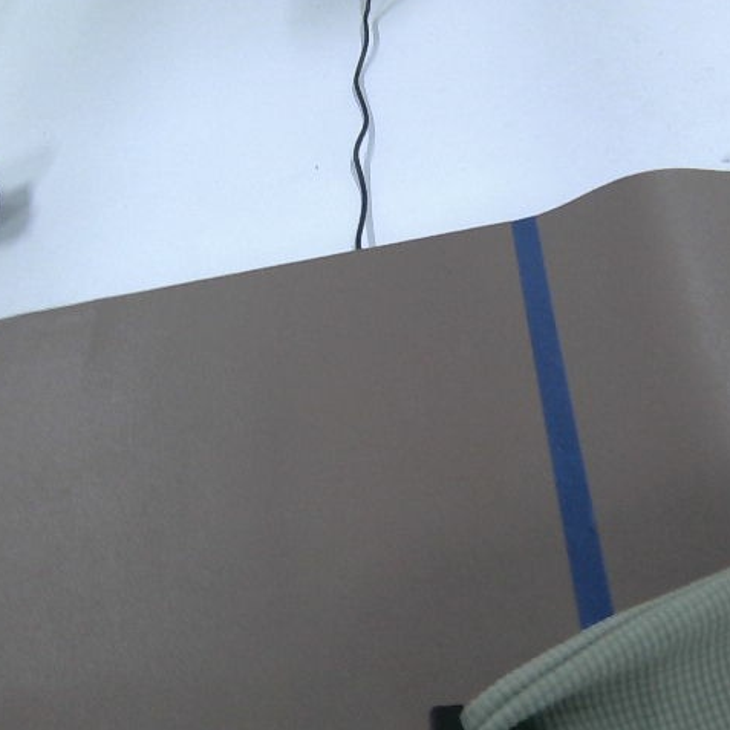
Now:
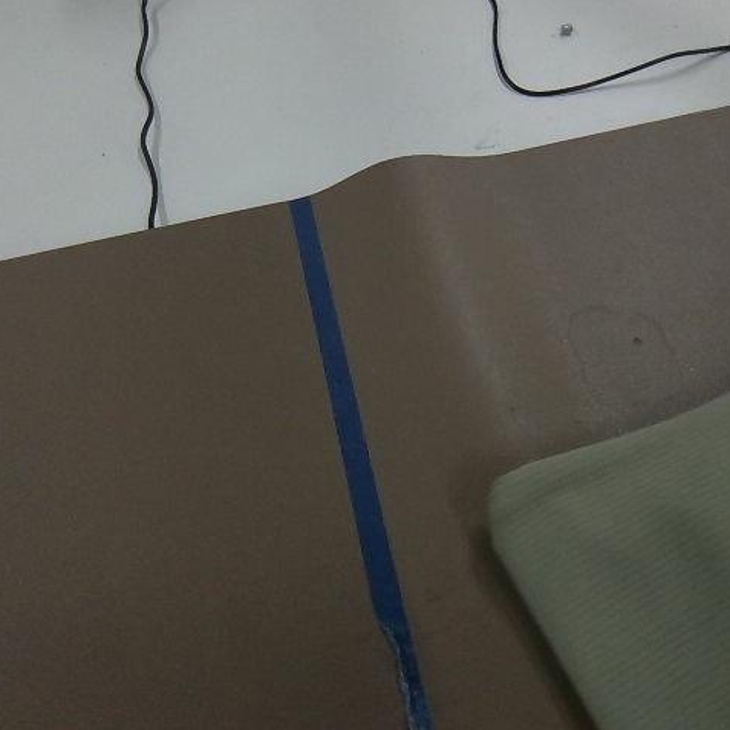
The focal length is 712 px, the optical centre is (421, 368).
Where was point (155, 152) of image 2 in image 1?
[367, 164]
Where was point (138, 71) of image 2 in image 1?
[356, 82]
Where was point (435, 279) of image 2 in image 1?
[687, 321]
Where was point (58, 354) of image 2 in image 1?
[257, 379]
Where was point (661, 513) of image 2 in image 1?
out of view
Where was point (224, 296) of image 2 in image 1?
[433, 327]
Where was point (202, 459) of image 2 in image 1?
[397, 517]
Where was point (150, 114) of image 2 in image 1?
[365, 125]
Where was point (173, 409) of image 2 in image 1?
[370, 453]
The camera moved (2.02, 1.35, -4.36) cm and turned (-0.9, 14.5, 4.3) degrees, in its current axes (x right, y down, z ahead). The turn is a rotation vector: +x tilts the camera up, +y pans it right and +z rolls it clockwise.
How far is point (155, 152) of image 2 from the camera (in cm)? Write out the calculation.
Same point in image 1: (367, 164)
Lens distortion: small
Without the rotation = (367, 164) rotated by (0.9, -14.5, -4.3) degrees = (161, 152)
Parallax in x = 161 - 155 = 6 px, too small to triangulate
Estimated depth ≈ 50.3 cm
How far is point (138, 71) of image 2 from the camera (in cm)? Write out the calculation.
Same point in image 1: (356, 82)
Lens distortion: small
Without the rotation = (356, 82) rotated by (0.9, -14.5, -4.3) degrees = (141, 64)
Parallax in y = 64 - 71 = -7 px, too small to triangulate
Estimated depth ≈ 54.3 cm
